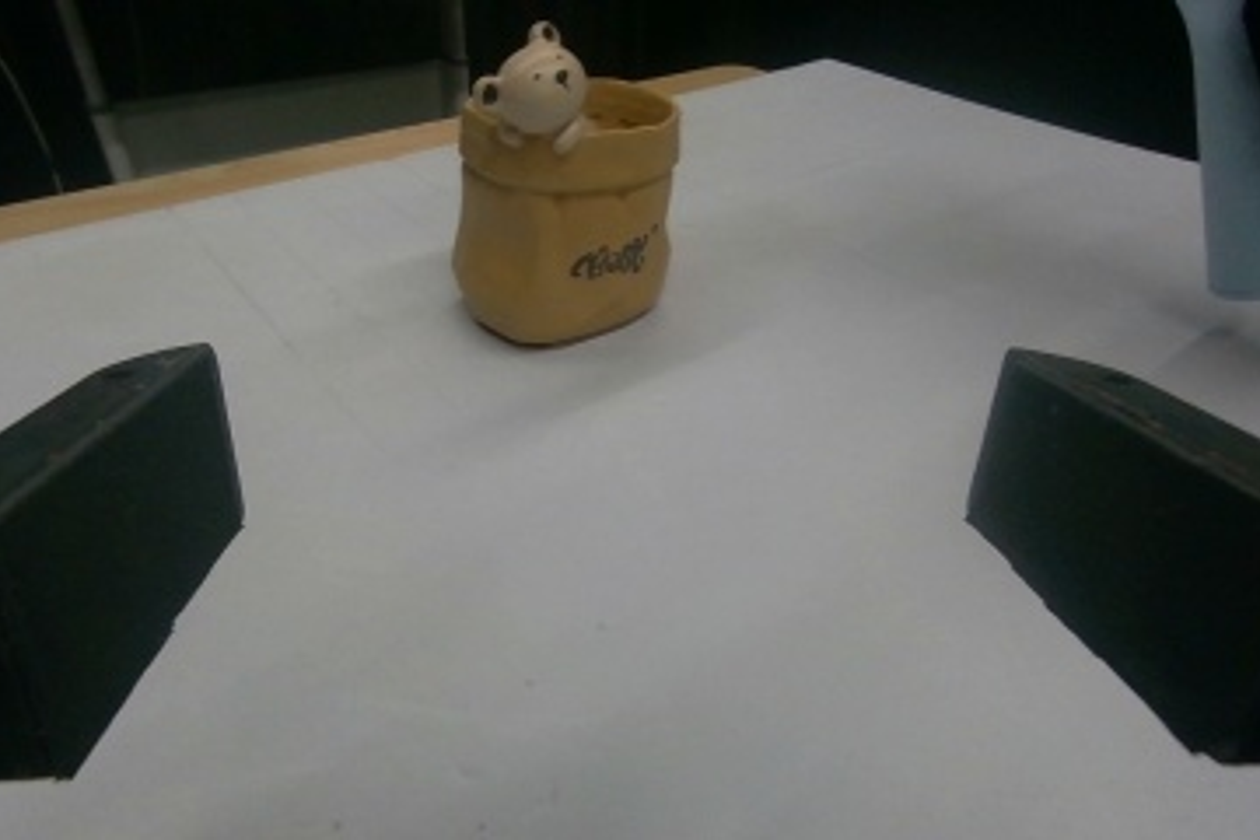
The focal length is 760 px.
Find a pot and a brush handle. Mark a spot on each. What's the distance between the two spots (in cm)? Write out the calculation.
Pot: at (568, 211), depth ~ 25.3 cm
Brush handle: at (1240, 159), depth ~ 25.3 cm
Difference in the image plane ~ 22.6 cm
Depth difference = 25.3 - 25.3 = 0.0 cm
Distance = sqrt(difference in the image plane**2 + depth difference**2) = sqrt(22.6**2 + 0.0**2) = 22.6 cm
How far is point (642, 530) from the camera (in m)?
0.215
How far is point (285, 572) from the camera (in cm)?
19.9
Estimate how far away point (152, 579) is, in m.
0.074
